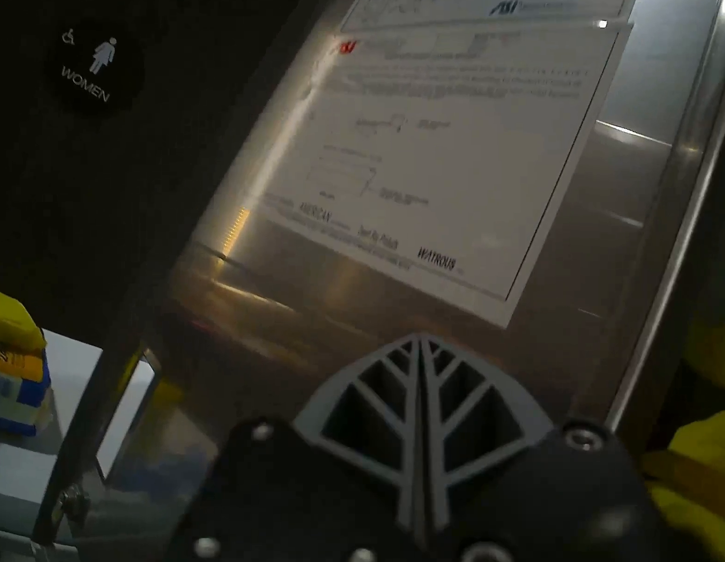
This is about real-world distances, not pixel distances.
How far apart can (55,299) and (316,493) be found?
171.5cm

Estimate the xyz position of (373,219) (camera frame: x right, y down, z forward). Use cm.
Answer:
(0.4, -2.8, 21.1)

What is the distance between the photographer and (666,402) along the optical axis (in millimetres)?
113

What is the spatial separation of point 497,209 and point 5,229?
1615 mm

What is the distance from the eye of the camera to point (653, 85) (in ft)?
0.458

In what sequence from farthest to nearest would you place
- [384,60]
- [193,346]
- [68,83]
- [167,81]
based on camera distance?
[167,81]
[68,83]
[193,346]
[384,60]

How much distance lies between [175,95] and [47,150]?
42.7 centimetres

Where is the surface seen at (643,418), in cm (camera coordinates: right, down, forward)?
(7.2, 3.8, 11.0)

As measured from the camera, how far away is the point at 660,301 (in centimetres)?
10.7

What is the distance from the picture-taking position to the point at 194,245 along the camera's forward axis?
316 millimetres

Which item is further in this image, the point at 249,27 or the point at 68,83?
the point at 249,27

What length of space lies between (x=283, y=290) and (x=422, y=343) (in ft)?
0.429

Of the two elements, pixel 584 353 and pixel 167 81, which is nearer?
pixel 584 353

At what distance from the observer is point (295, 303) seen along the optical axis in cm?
22.8

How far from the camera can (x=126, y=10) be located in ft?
4.224

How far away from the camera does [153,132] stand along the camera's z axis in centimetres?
146.0

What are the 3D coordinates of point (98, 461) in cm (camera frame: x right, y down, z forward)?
(-17.8, 12.3, 30.6)

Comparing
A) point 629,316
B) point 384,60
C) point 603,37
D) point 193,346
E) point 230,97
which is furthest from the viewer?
point 230,97

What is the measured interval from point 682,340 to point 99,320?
176.6cm

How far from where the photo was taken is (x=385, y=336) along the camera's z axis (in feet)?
0.606

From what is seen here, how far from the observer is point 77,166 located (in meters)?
1.368

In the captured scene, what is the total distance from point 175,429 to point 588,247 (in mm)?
232

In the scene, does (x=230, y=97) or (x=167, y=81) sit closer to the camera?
(x=167, y=81)
